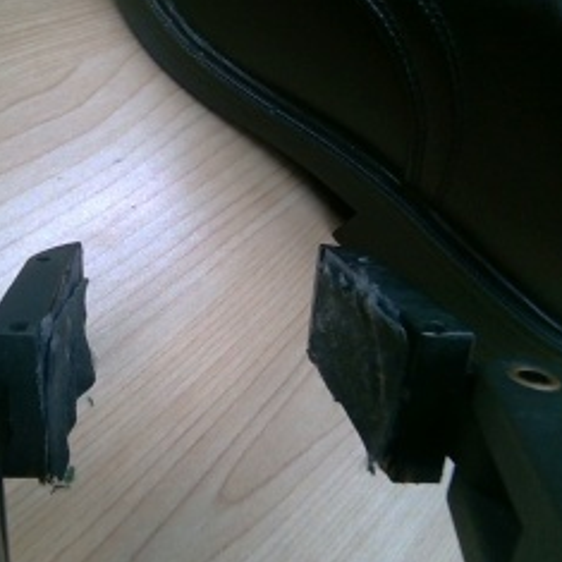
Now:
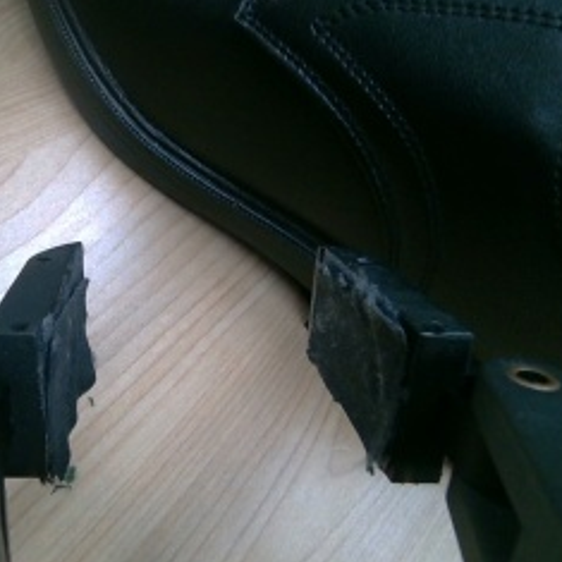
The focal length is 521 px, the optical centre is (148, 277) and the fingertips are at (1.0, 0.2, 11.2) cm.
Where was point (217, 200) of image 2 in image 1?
[255, 107]
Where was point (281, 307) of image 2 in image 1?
[311, 215]
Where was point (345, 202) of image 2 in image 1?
[376, 97]
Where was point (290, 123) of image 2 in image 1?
[328, 20]
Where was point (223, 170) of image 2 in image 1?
[261, 76]
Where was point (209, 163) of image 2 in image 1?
[248, 69]
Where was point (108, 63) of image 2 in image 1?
out of view
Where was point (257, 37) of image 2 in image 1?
out of view
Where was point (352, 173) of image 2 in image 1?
[384, 65]
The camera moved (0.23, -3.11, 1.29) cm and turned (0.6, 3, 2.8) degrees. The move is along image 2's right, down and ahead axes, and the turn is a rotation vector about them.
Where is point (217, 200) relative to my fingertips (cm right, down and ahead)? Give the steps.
In image 1: (255, 107)
Lens distortion: small
Corrected for the turn = (255, 107) rotated by (-0.6, -3, -2.8) degrees = (218, 110)
Disparity in y = 110 − 200 = -90 px
Pixels from centre = 110 − 277 = -167 px
Depth = (focal length × move down − pixels from centre × move ahead) / disparity = (521 × (-3.11) − (-167) × 1.29) / (-90) = (-1620.31 − (-215.43)) / (-90) = -1404.88 / (-90) = 15.6 cm
Right of the camera = (x − centre x) × depth / focal length = (217 − 148) × 15.6 / 521 = 2.1 cm
Down from the camera = (y − centre y) × depth / focal length = (200 − 277) × 15.6 / 521 = -2.3 cm
From the fingertips = (right, down, depth) − fingertips = (2.1, -2.3, 15.6) − (1.0, 0.2, 11.2) = (1.1, -2.5, 4.4) cm
Would the fingertips close on that exact spot? no
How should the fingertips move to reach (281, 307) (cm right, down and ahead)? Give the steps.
In image 1: (311, 215)
Lens distortion: small
Corrected for the turn = (311, 215) rotated by (-0.6, -3, -2.8) degrees = (278, 214)
Disparity in y = 214 − 307 = -93 px
Pixels from centre = 214 − 277 = -63 px
Depth = (focal length × move down − pixels from centre × move ahead) / disparity = (521 × (-3.11) − (-63) × 1.29) / (-93) = (-1620.31 − (-81.27)) / (-93) = -1539.04 / (-93) = 16.5 cm
Right of the camera = (x − centre x) × depth / focal length = (281 − 148) × 16.5 / 521 = 4.2 cm
Down from the camera = (y − centre y) × depth / focal length = (307 − 277) × 16.5 / 521 = 1.0 cm
From the fingertips = (right, down, depth) − fingertips = (4.2, 1.0, 16.5) − (1.0, 0.2, 11.2) = (3.2, 0.8, 5.3) cm
Would the fingertips close on that exact spot? no
